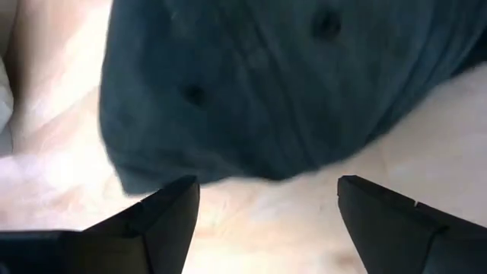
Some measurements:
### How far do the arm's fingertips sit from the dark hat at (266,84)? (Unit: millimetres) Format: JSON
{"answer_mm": 48}

